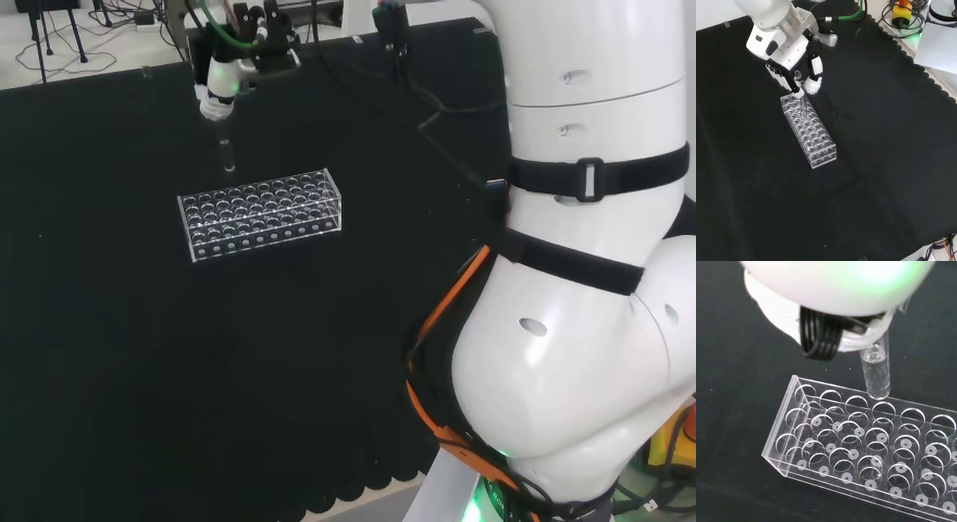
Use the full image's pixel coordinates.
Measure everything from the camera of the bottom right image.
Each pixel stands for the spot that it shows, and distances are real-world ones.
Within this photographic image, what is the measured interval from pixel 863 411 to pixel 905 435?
0.160 ft

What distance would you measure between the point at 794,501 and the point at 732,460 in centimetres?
8.0

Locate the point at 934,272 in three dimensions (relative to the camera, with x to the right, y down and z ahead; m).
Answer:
(0.137, -0.151, 0.431)

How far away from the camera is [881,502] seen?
0.313 meters

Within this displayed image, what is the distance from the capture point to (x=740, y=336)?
421 millimetres

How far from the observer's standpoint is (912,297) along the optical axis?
41.8cm

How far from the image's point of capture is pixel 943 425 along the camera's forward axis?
33.8cm

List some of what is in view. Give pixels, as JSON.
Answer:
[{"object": "clear plastic rack", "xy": [880, 452]}]

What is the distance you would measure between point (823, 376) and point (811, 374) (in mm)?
14

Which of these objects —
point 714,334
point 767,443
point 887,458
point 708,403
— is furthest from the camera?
point 714,334

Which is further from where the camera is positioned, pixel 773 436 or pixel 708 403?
pixel 708 403

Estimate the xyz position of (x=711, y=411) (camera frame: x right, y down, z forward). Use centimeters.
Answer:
(-13.2, 2.3, 37.8)

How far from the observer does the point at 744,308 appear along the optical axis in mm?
441

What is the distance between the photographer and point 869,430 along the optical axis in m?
0.342

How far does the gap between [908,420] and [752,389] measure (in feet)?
0.586

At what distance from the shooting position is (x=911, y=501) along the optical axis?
309 millimetres

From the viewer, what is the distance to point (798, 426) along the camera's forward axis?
0.328 metres

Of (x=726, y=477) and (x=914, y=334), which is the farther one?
(x=914, y=334)
